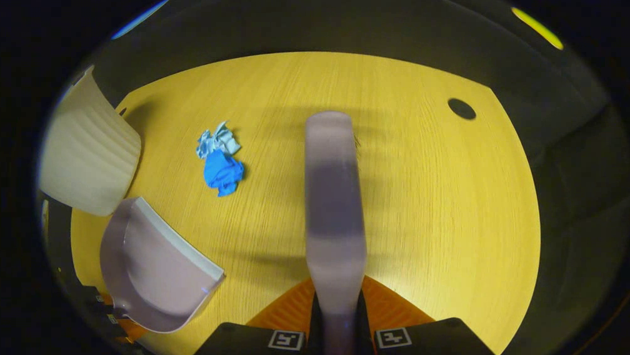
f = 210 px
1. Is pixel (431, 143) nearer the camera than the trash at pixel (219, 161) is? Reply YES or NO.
NO
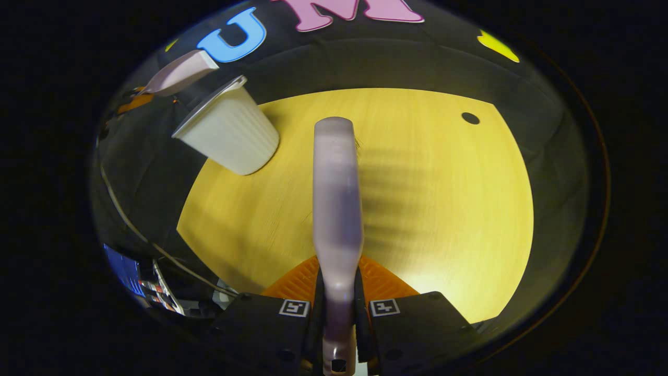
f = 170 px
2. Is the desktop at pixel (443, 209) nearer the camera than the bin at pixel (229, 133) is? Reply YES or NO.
YES
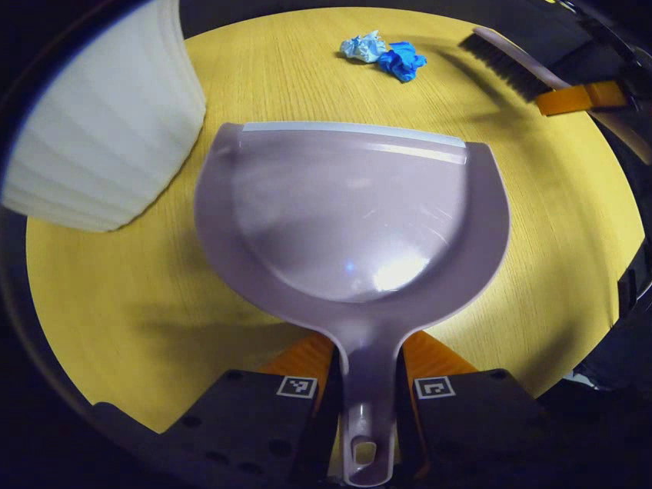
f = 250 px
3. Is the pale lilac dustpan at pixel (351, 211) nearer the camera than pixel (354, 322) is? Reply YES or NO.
NO
